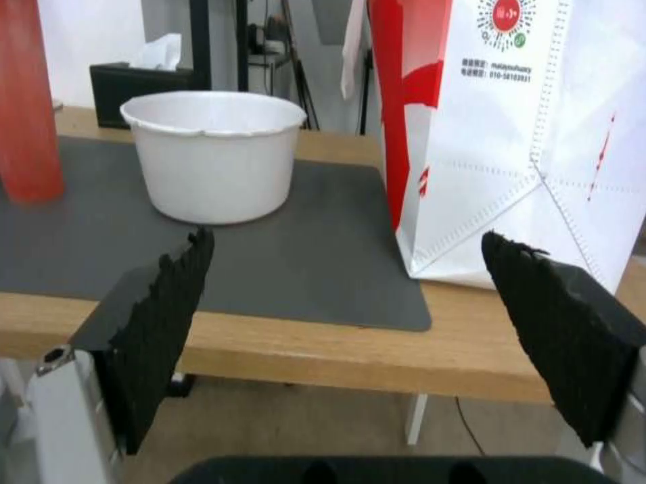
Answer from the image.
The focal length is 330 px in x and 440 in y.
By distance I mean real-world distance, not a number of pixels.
Q1. How far is the spot at (584, 260) away from the spot at (410, 59)?
A1. 21 centimeters

Q2. Which has the larger depth value, the spot at (584, 260) or the spot at (136, 126)?
A2. the spot at (136, 126)

Q3. What's the depth of the spot at (577, 407) in this frame?
A3. 8 centimeters

Q4. What is the depth value of the spot at (424, 144)?
A4. 30 centimeters

